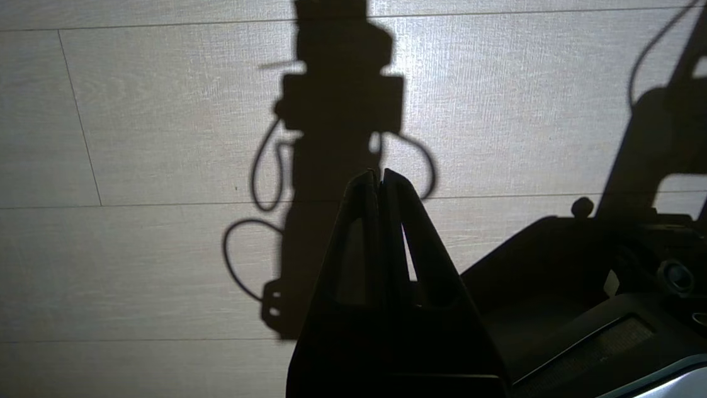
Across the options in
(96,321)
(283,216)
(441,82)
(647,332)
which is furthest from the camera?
(96,321)

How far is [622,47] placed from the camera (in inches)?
16.76

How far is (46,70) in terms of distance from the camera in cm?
43.0

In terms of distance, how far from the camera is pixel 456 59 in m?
0.429

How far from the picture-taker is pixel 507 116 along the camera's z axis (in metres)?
0.451

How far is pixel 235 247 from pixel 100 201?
0.171 metres

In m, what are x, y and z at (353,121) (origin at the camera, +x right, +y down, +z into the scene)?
(0.000, -0.085, 0.452)

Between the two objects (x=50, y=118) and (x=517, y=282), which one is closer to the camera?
(x=50, y=118)

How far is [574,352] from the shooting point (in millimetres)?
322

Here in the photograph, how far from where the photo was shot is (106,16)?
0.412 m

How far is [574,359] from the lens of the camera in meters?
0.317

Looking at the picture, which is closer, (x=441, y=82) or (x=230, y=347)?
(x=441, y=82)

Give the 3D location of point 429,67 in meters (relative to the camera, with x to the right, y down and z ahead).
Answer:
(0.080, -0.138, 0.432)

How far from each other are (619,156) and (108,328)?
2.231 ft

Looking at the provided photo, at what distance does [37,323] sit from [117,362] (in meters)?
0.119

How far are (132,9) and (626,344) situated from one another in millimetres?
527

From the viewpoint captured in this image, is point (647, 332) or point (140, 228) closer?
point (647, 332)

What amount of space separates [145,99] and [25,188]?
0.197 metres

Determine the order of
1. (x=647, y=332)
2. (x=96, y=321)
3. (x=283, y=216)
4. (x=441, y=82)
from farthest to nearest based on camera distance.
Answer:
(x=96, y=321), (x=283, y=216), (x=441, y=82), (x=647, y=332)

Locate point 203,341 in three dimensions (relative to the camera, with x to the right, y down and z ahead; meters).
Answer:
(-0.208, 0.197, 0.559)

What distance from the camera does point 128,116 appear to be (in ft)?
1.470

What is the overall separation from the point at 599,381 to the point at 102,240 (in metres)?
0.536

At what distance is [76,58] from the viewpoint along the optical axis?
16.77 inches
